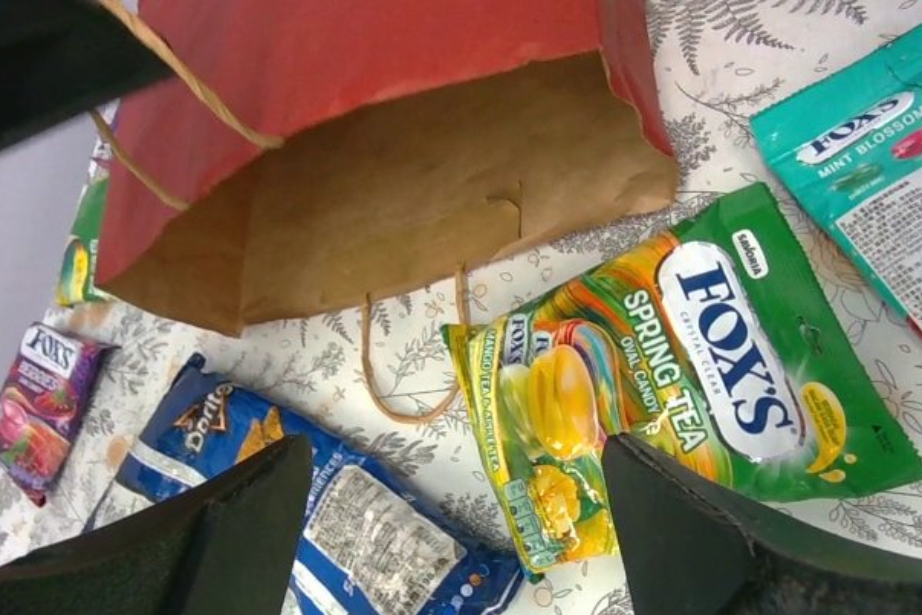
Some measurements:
> If a push sent the green packet @ 701,343 sliding toward the teal packet @ 853,144, which direction would it head from the camera's viewpoint, left or right?
right
> If this photo were printed and then turned round through a full circle, which side would the teal packet @ 853,144 be on, right or left?
right
> Relative to the green packet @ 701,343, is steering to the right a move toward or away from it?
toward
